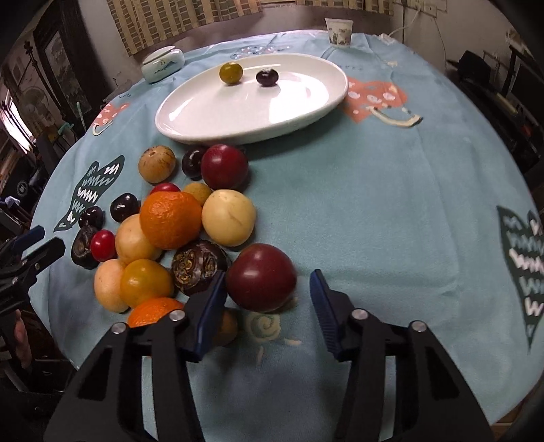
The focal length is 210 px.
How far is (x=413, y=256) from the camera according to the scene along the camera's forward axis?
0.122m

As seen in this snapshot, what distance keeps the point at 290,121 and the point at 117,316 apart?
0.740 ft

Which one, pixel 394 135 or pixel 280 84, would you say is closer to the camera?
pixel 394 135

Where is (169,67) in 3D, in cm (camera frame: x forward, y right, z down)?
(42.0, -28.3, -43.7)

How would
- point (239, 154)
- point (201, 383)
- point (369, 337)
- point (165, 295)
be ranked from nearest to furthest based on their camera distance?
point (369, 337), point (201, 383), point (165, 295), point (239, 154)

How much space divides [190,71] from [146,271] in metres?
0.523

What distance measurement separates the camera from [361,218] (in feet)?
0.478

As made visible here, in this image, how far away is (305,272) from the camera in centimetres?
13.4

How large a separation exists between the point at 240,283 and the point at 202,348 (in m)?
0.046

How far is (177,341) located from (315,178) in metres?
0.154

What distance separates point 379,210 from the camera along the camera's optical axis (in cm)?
14.6

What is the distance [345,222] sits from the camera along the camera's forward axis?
0.147 meters

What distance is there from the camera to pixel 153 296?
0.118 meters

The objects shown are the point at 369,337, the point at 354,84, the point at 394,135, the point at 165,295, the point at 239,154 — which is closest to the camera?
the point at 369,337

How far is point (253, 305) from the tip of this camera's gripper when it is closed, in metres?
0.025

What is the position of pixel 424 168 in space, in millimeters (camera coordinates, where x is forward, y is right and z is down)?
(156, 149, -52)

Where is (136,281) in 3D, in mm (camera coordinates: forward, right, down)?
(116, -89, 39)

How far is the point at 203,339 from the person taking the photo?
0.224ft

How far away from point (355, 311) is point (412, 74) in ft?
1.373

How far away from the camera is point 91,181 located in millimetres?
248

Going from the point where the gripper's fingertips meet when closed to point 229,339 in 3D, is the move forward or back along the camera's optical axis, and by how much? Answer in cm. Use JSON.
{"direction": "back", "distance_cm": 2.2}

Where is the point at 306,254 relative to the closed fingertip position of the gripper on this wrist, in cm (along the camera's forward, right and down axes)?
(1.1, 2.4, -1.5)

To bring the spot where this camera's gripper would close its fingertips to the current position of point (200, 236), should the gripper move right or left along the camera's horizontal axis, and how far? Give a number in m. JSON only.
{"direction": "left", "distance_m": 0.052}

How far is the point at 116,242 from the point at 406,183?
25.4cm

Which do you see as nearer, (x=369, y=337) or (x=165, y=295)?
(x=369, y=337)

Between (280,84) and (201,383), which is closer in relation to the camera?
(201,383)

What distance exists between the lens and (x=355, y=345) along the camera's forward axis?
0.062m
